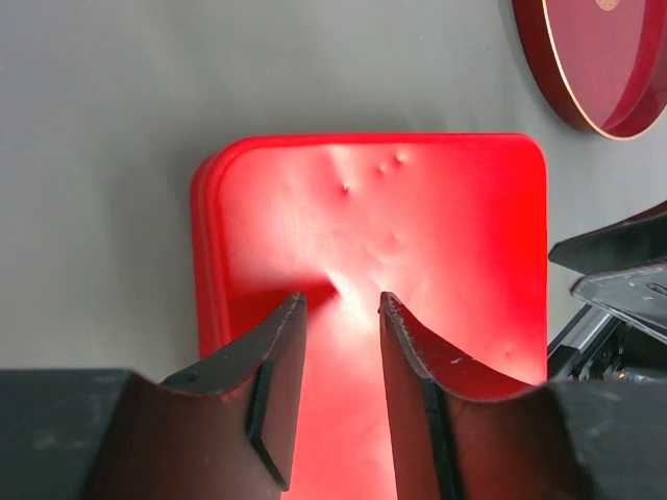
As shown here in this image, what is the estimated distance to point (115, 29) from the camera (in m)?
0.160

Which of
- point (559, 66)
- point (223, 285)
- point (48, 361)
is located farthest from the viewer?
point (559, 66)

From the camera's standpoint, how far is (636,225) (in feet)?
0.815

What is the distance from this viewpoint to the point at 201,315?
184 millimetres

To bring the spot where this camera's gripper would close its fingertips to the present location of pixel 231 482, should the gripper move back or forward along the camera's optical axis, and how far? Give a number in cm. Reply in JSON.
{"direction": "back", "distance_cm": 8.3}

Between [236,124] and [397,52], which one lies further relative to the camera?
[397,52]

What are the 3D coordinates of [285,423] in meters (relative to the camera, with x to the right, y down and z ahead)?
(-0.014, 0.044, 0.103)

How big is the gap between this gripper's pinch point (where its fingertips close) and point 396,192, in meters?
0.054

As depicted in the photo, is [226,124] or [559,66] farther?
[559,66]

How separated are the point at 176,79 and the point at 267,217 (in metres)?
0.083

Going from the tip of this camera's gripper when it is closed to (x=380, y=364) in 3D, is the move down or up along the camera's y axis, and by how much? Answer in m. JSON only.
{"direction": "down", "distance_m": 0.029}

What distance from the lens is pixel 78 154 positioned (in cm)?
15.8

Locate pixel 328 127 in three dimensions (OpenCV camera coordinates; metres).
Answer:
(-0.005, -0.067, 0.221)

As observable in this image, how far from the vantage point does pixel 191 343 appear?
0.194 metres

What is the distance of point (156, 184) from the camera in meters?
0.176

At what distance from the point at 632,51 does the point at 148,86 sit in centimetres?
46.0

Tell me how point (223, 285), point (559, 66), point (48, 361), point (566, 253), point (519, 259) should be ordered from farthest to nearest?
1. point (559, 66)
2. point (566, 253)
3. point (519, 259)
4. point (48, 361)
5. point (223, 285)

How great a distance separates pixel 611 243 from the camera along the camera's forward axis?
0.835 feet

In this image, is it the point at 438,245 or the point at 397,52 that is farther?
the point at 397,52

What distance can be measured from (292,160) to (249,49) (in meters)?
0.081

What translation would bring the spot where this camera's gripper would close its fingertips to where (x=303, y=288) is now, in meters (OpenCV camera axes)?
(-0.014, -0.005, 0.003)

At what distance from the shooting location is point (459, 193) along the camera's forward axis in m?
0.188

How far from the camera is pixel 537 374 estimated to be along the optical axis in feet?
0.753

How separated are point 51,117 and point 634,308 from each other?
29.2 centimetres

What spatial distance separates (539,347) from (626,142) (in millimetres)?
330

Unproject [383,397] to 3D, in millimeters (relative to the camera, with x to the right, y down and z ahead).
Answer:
(19, 63, 175)
